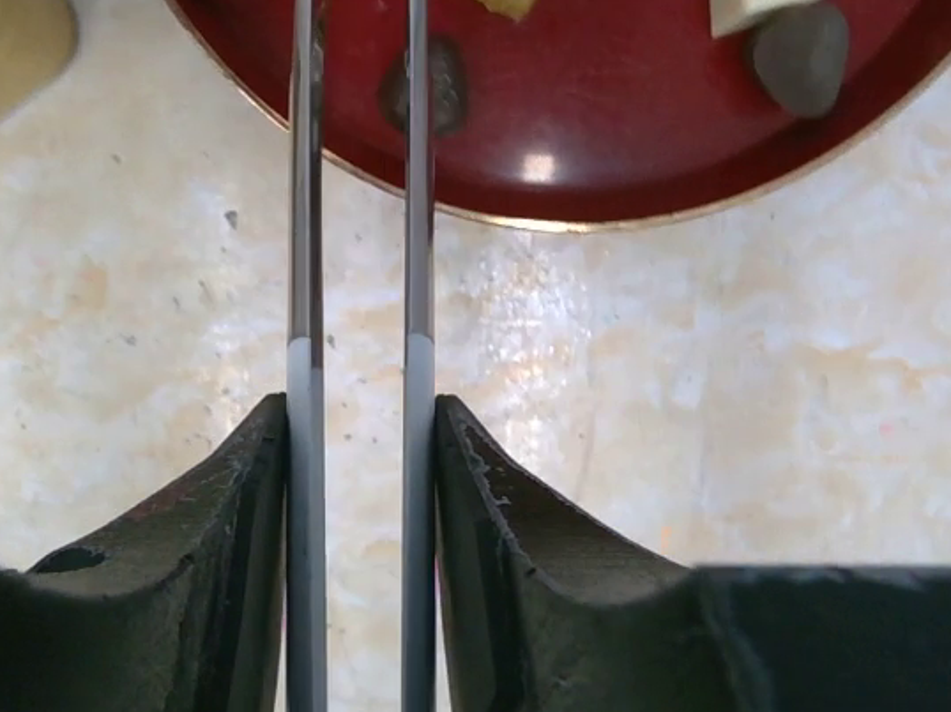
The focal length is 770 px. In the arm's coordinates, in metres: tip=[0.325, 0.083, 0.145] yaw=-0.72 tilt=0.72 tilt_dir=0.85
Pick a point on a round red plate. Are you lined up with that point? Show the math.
Round red plate: pixel (626, 142)
Where the gripper would land, going straight down: (369, 310)
Error right in the picture ≈ 0.089 m
Error up in the picture ≈ 0.061 m
Picture right, in the arm's axes = (cos(yaw), sin(yaw)) = (cos(-0.72), sin(-0.72)) = (0.752, -0.659)
Picture up, in the arm's axes = (-sin(yaw), cos(yaw)) = (0.659, 0.752)
Move = error right × picture right + error up × picture up = 0.089 × (0.752, -0.659) + 0.061 × (0.659, 0.752) = (0.107, -0.013) m
Goal = tip + move = (0.325, 0.083) + (0.107, -0.013) = (0.432, 0.070) m
Distance to move = √(0.107² + (-0.013)²) = 0.108 m
Lined up (within 0.02 m)? 0.108 ≥ 0.02, so no
